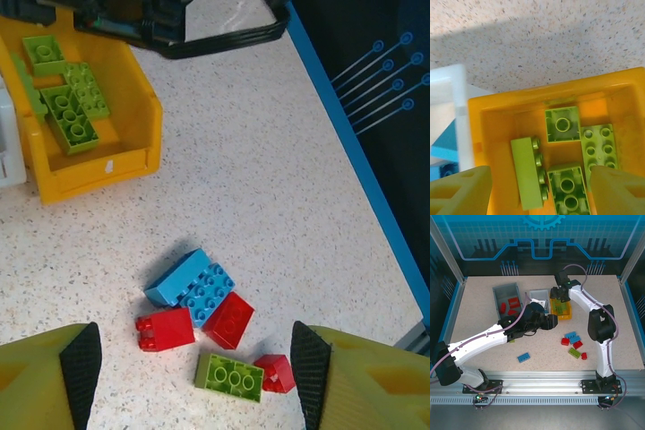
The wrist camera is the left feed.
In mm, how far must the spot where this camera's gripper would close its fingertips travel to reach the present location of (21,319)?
237

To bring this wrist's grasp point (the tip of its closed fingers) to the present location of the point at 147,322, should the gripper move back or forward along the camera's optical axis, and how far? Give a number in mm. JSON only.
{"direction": "forward", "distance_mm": 206}

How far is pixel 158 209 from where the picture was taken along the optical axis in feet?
1.214

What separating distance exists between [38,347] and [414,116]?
642 millimetres

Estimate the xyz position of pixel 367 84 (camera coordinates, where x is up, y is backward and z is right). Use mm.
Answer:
(228, -618, 264)

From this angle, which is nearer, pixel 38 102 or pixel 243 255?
pixel 38 102

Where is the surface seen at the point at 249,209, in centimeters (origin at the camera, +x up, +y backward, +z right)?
(0.7, -44.0, 4.2)

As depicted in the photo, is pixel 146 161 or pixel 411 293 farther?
pixel 411 293

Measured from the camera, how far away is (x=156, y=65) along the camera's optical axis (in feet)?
1.427

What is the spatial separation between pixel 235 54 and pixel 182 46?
41.2cm

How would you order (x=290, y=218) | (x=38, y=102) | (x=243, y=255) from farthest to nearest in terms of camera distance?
(x=290, y=218) → (x=243, y=255) → (x=38, y=102)

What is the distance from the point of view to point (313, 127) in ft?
1.876

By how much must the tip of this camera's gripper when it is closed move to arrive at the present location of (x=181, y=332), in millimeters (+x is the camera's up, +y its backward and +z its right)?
(-69, -213, -25)

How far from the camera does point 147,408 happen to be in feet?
0.982

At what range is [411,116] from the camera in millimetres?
577

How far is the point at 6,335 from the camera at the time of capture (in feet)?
0.853

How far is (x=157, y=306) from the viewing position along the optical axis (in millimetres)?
332

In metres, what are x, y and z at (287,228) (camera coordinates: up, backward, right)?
(-0.018, -0.465, 0.094)

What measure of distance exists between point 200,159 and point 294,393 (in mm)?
286

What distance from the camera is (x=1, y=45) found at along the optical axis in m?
0.250

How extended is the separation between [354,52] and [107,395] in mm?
646

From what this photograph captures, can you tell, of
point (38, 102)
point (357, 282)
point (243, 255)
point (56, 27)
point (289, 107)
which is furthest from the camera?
point (289, 107)

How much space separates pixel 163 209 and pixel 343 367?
1.046ft

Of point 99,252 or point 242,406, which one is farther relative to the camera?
point 242,406

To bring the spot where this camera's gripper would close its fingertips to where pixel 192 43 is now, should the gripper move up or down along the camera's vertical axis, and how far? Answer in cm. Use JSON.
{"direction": "up", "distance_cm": 11.0}

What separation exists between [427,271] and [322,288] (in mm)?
260

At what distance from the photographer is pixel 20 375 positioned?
0.062 meters
